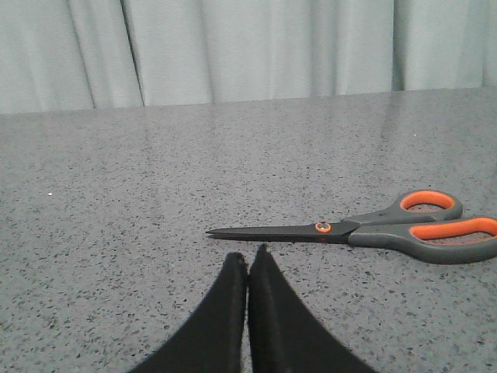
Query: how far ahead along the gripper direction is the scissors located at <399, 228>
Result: Around 129 millimetres to go.
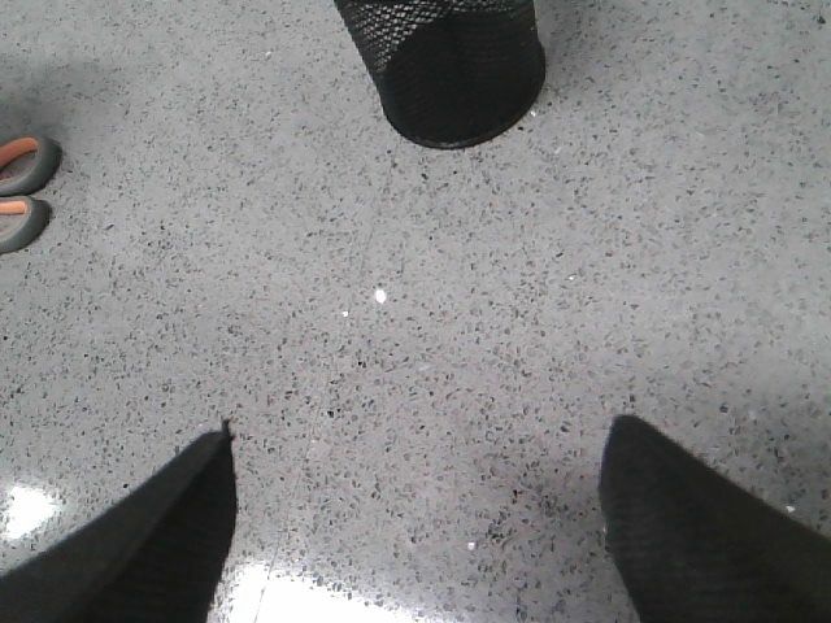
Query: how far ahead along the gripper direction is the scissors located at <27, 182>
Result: Around 273 millimetres to go.
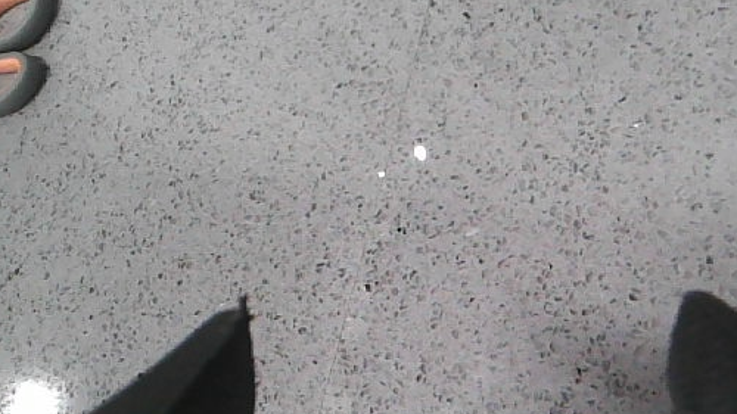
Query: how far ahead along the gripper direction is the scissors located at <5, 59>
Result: Around 265 millimetres to go.
